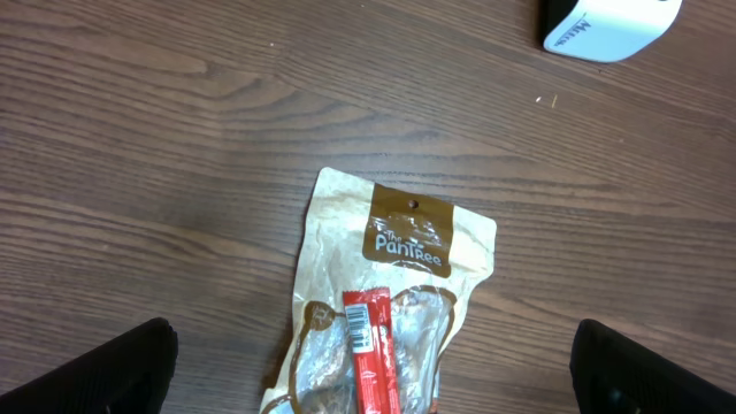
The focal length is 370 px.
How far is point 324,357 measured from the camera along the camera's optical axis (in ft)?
0.864

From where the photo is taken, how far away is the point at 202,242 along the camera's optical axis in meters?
0.267

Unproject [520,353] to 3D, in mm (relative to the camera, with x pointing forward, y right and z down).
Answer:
(322, 130, 126)

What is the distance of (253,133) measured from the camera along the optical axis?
0.277 metres

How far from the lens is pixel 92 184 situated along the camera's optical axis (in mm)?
252

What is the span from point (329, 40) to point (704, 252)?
41.6 cm

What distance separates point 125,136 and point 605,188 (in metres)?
0.401

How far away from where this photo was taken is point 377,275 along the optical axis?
26.6 centimetres

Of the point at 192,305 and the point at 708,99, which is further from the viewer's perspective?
the point at 708,99

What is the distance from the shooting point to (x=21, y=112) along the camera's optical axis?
244 millimetres

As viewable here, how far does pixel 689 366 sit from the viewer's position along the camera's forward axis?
0.362 meters

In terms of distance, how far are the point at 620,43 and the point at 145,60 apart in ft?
1.238

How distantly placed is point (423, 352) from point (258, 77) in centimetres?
24.0

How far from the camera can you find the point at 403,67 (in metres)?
0.305

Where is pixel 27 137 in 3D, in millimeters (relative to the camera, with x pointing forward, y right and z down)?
(244, -227, -47)

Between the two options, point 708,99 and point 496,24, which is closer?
point 496,24

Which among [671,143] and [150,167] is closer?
[150,167]
